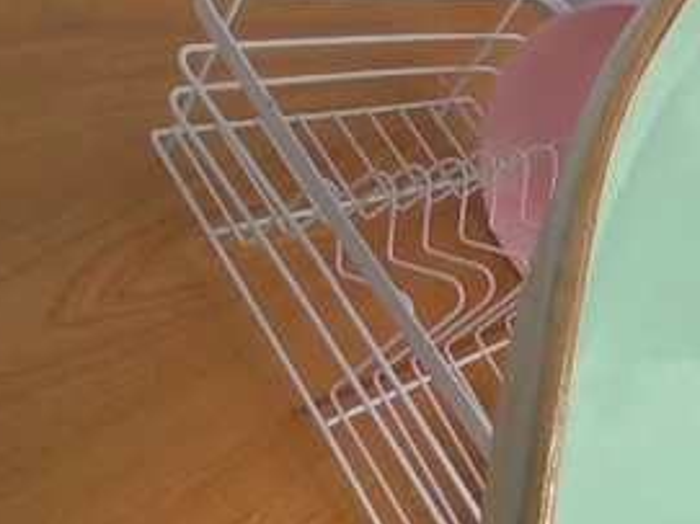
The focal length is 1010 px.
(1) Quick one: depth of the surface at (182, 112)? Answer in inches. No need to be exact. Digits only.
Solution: 23
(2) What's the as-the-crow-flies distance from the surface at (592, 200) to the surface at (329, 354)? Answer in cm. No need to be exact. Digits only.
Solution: 44
